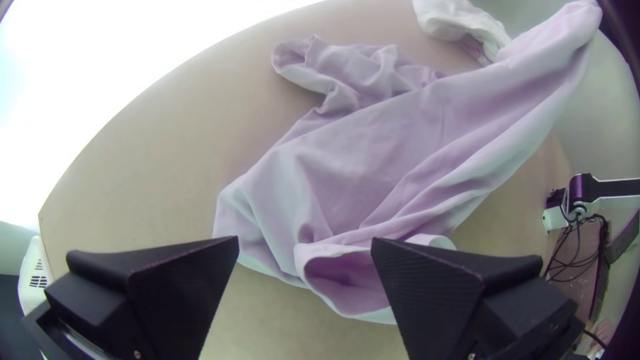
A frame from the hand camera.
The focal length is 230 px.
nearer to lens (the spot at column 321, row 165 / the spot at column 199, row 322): the spot at column 199, row 322
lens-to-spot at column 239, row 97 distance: 30.7 cm
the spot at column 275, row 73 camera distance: 32.0 cm
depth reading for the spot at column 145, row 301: 4.3 cm
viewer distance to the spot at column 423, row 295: 6.4 cm
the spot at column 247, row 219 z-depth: 23.4 cm
